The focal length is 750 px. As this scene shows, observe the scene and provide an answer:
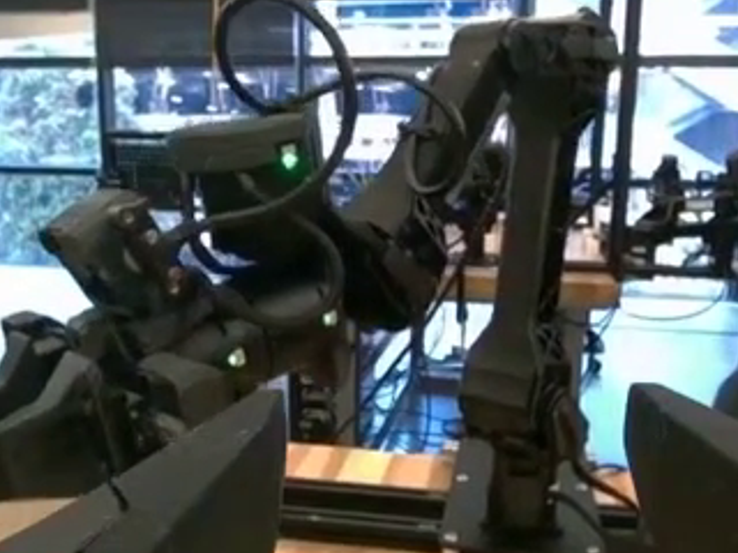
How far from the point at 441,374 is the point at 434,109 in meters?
2.21

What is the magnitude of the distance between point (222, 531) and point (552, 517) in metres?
0.57

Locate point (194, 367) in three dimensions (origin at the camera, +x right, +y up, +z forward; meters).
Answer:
(-0.067, -0.035, 0.288)

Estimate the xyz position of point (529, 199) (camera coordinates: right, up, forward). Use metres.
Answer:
(0.118, 0.056, 0.546)

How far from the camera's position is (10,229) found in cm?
482.3

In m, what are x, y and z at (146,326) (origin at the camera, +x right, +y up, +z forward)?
(-0.095, -0.021, 0.321)

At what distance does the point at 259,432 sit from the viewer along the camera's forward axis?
89 mm

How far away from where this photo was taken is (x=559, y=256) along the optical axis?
568mm

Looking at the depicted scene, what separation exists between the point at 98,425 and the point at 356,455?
1.678ft

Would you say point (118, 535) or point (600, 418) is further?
point (600, 418)

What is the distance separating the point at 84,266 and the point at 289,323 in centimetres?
9.6

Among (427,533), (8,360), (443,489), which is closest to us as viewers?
(8,360)

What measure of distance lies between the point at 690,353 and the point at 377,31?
240.8 centimetres

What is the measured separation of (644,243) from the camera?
6.452 feet

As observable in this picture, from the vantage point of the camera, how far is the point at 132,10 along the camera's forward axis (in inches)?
176.65

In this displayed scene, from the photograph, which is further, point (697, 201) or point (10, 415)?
point (697, 201)

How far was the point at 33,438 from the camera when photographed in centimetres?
28.6

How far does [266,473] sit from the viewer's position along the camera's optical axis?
0.301ft

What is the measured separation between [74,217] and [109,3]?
4702 mm

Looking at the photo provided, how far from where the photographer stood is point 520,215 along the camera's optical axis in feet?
1.81

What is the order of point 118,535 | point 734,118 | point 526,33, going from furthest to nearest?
point 734,118, point 526,33, point 118,535

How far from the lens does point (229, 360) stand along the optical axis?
329 mm

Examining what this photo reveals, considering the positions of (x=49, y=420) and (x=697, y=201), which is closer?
(x=49, y=420)
